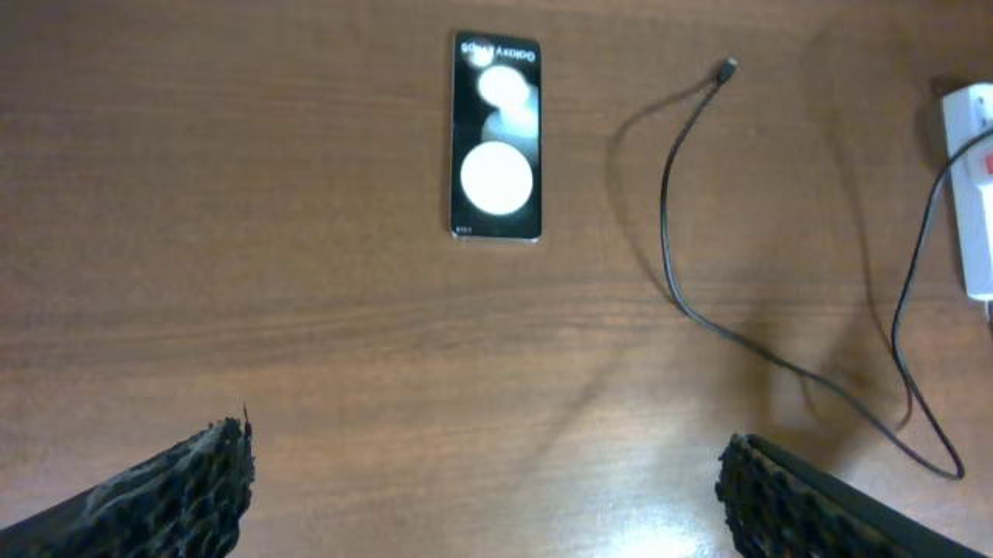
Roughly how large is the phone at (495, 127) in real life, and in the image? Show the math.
Actual span ≈ 16.7 cm
Endpoints: (495, 34), (495, 237)
Apparent span = 237 - 34 = 203 px
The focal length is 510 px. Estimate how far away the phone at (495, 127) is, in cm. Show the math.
Depth = focal length * actual span / apparent span = 510 * 16.7 / 203 = 42.0 cm
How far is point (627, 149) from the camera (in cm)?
42.4
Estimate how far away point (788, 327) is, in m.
0.439
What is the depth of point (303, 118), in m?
0.369
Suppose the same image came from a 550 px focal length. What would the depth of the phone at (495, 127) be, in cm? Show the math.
Depth = focal length * actual span / apparent span = 550 * 16.7 / 203 = 45.2 cm
